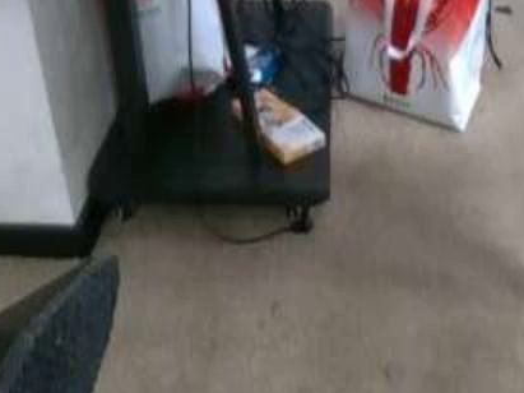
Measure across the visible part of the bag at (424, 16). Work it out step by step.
True span: about 27.7 cm
Edges: (349, 9), (485, 23)
Apparent span = sqrt((485 - 349)^2 + (23 - 9)^2) = 137 px
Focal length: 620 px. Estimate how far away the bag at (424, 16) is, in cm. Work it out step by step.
Distance = focal length * true span / apparent span = 620 * 27.7 / 137 = 125.4 cm
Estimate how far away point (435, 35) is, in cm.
121.5
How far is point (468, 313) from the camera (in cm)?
95.4
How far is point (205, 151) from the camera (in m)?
1.095
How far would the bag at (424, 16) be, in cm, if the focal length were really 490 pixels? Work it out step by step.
Distance = focal length * true span / apparent span = 490 * 27.7 / 137 = 99.1 cm
